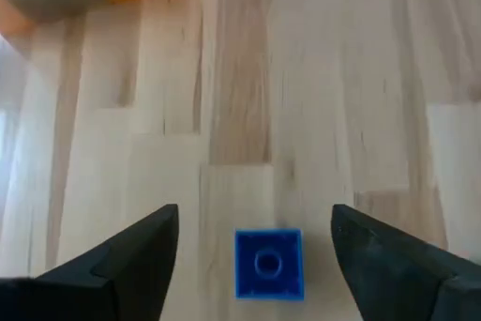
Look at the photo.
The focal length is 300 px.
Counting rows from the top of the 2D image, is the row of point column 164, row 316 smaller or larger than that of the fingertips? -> larger
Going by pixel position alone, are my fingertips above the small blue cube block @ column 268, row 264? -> yes
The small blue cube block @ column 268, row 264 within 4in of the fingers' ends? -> yes
